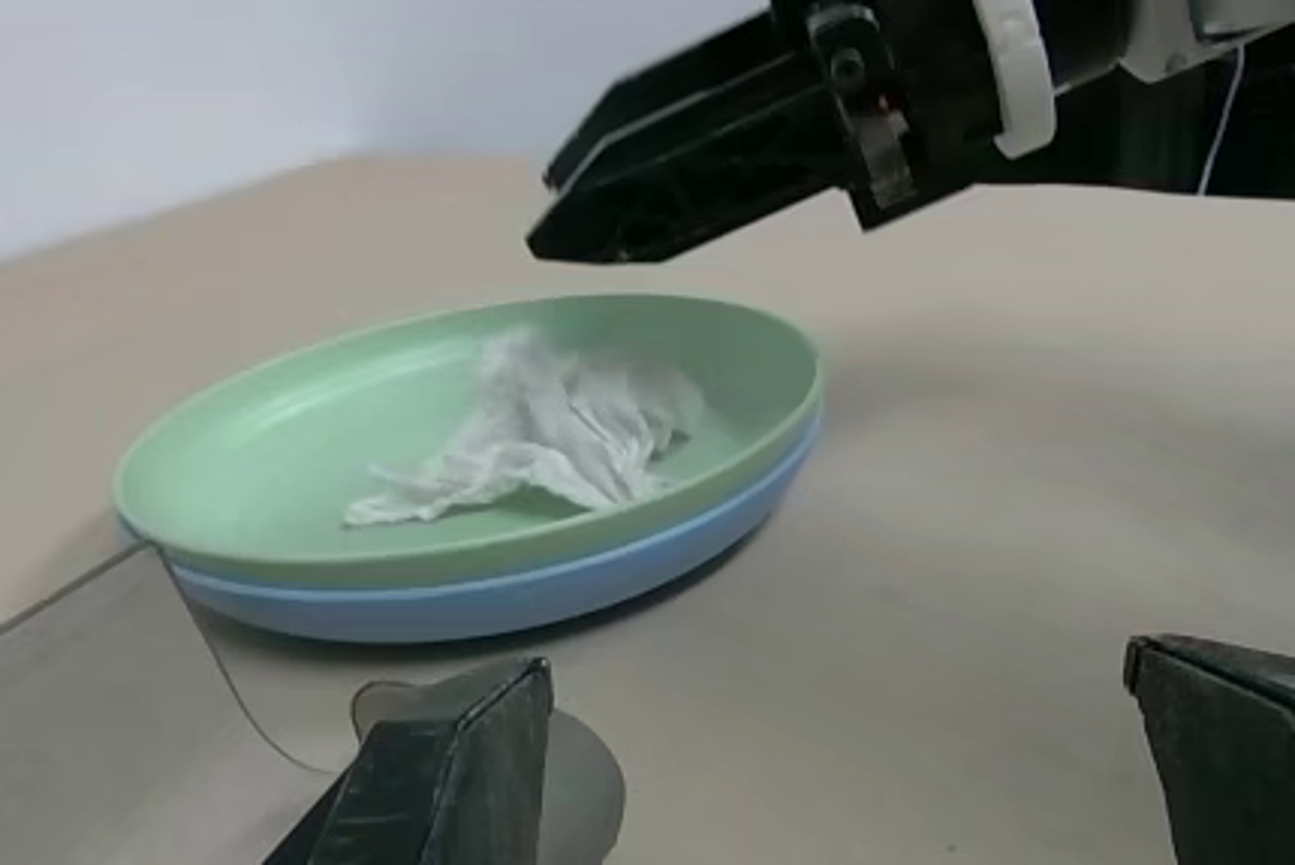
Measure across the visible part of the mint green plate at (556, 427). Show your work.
True size ≈ 18.6 cm
Opposite edges: (118, 510), (819, 378)
Size in pixels = sqrt((819 - 118)^2 + (510 - 378)^2) = 713 px
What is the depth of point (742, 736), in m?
0.241
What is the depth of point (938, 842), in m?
0.212
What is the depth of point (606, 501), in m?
0.320
